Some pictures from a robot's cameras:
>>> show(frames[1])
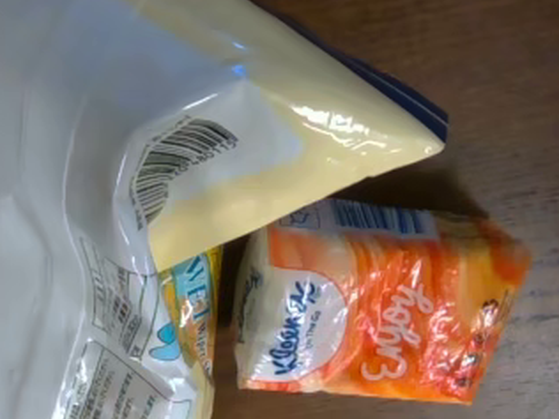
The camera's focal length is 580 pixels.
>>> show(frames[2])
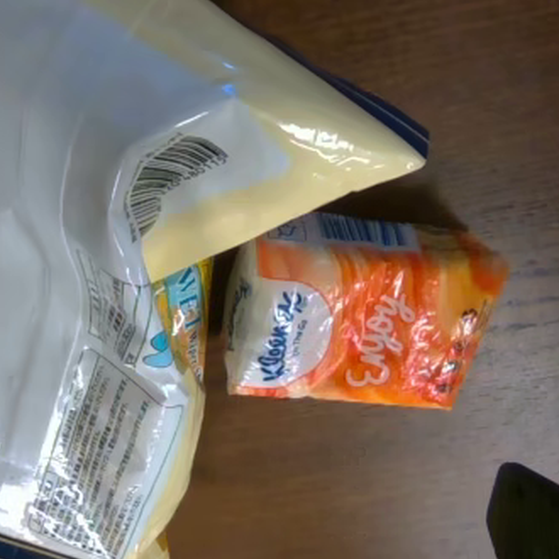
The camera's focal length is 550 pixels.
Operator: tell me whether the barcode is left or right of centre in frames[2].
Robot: left
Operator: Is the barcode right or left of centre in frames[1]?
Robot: left
